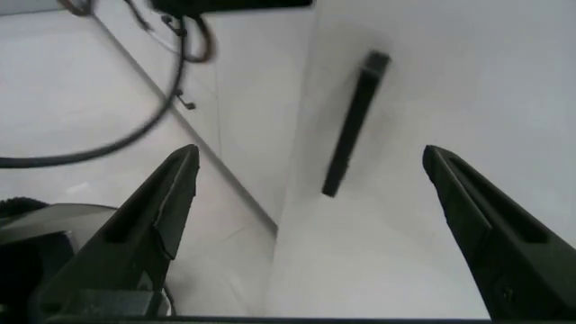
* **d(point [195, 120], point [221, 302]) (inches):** 20.2
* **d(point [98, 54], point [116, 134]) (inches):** 21.9
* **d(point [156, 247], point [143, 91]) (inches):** 50.3
